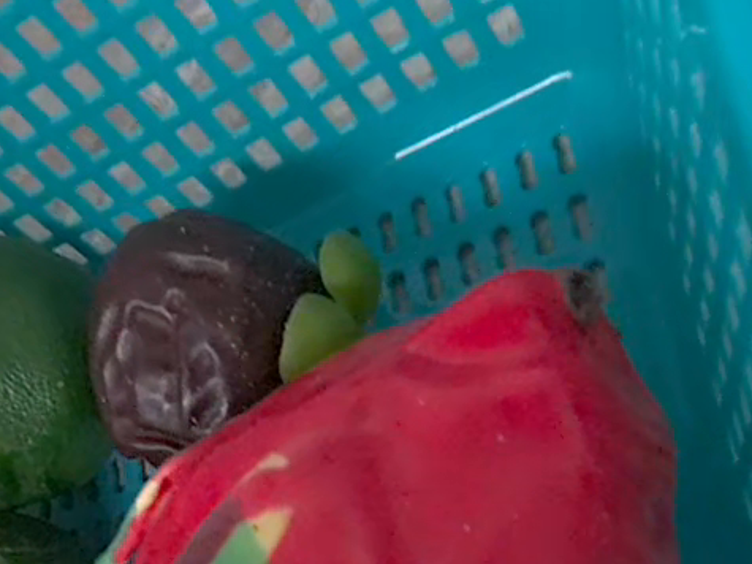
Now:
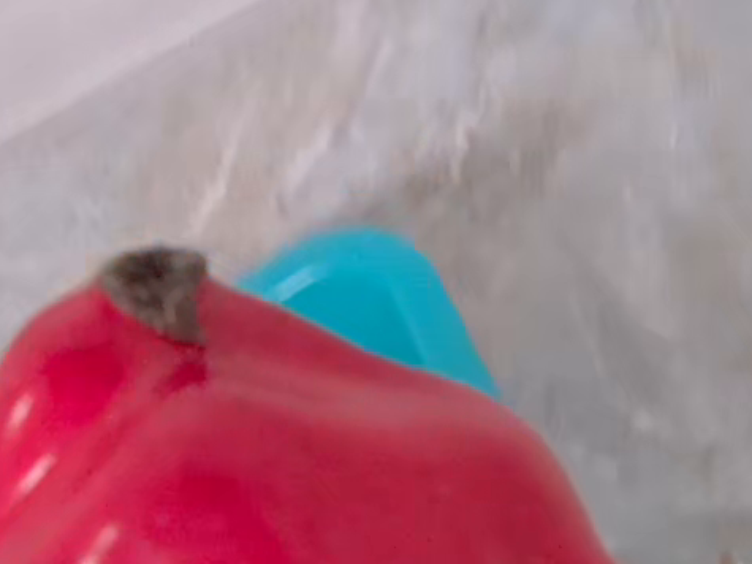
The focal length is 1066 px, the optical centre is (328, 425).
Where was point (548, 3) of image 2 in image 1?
out of view
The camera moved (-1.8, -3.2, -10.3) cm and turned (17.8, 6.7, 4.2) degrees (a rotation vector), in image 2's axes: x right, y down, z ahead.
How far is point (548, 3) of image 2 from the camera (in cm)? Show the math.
Match in image 1: out of view, so can't triangulate
Depth ≈ 42.7 cm
